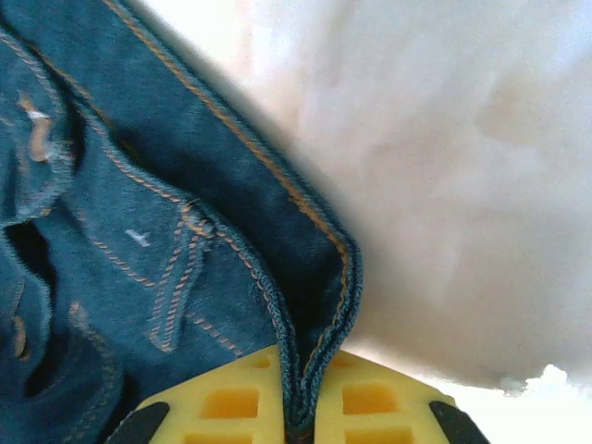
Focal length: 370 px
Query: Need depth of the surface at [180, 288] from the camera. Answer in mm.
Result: I'd estimate 116 millimeters.
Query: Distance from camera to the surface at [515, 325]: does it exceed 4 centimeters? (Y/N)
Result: Y
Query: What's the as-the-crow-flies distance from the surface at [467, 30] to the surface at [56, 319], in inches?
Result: Looks like 8 inches.
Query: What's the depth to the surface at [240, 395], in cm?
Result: 7 centimeters.
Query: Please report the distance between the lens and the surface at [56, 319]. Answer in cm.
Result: The depth is 17 centimeters.
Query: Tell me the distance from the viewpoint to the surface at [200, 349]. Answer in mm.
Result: 120 millimeters, roughly.
